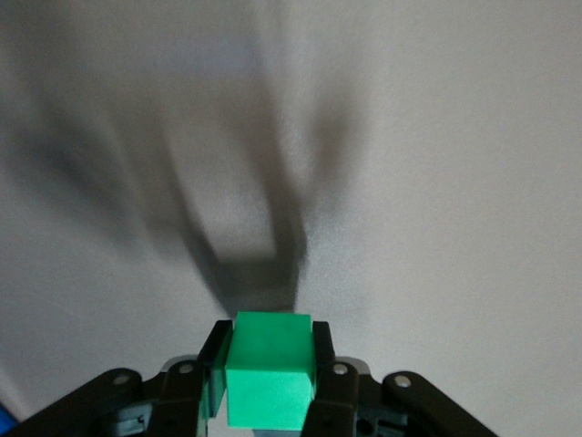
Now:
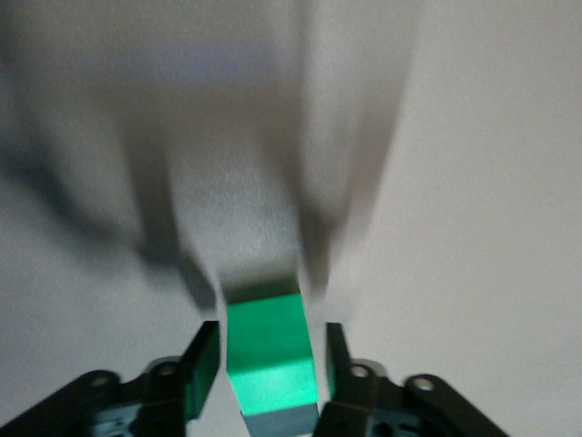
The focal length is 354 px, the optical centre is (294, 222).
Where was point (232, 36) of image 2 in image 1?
[221, 149]
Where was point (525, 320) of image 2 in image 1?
[528, 326]
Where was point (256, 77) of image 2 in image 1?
[243, 171]
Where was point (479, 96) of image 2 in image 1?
[422, 156]
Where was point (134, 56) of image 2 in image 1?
[156, 172]
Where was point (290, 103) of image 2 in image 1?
[272, 185]
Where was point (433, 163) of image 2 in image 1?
[399, 209]
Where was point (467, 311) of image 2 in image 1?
[468, 323]
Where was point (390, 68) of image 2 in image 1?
[343, 149]
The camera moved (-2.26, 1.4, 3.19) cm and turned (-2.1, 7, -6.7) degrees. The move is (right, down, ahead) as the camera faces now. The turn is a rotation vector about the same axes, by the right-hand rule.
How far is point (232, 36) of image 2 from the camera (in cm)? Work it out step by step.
Same point in image 1: (221, 149)
Lens distortion: small
Without the rotation = (221, 149) rotated by (2.1, -7, 6.7) degrees = (184, 122)
Parallax in y = 122 - 36 = 86 px
Pixels from centre = 122 - 222 = -100 px
Depth = (focal length * move down - pixels from centre * move ahead) / parallax = (354 * 1.4 - (-100) * 3.19) / 86 = (495.6 - (-319)) / 86 = 814.6 / 86 = 9.5 cm
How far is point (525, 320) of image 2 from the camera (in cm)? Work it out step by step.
Same point in image 1: (528, 326)
Lens distortion: small
Without the rotation = (528, 326) rotated by (2.1, -7, 6.7) degrees = (457, 328)
Parallax in x = 457 - 525 = -68 px
Pixels from centre = 457 - 294 = 163 px
Depth = (focal length * move right - pixels from centre * move ahead) / parallax = (354 * (-2.26) - 163 * 3.19) / (-68) = (-800.04 - 519.97) / (-68) = -1320.01 / (-68) = 19.4 cm
